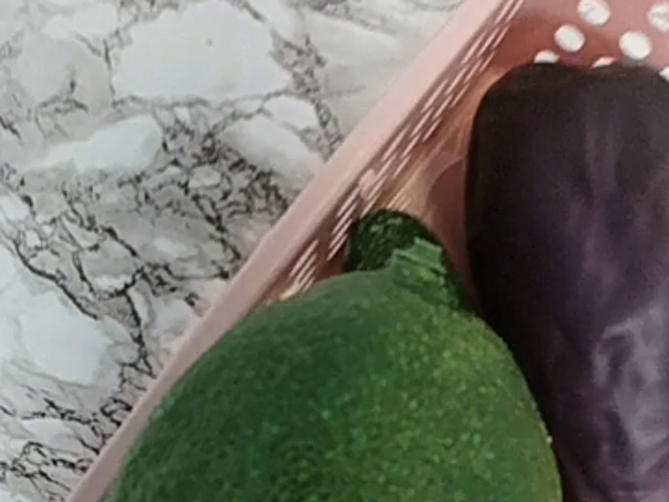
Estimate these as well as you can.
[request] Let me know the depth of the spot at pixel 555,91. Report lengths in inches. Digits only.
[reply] 5.5
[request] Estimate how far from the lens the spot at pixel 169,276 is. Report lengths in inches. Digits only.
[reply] 7.4
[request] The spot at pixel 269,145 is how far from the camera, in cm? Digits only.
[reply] 19.7
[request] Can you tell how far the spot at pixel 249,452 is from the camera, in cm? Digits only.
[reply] 6.3
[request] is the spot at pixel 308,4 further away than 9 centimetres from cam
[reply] yes
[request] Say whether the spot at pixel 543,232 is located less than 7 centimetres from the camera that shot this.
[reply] no
